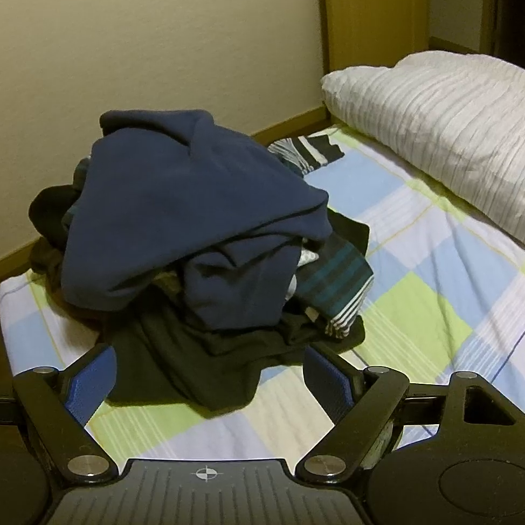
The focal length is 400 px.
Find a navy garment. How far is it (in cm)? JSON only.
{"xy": [175, 187], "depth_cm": 43.9}
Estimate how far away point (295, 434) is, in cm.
43.4
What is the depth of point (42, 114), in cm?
127.4
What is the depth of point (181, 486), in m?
0.053
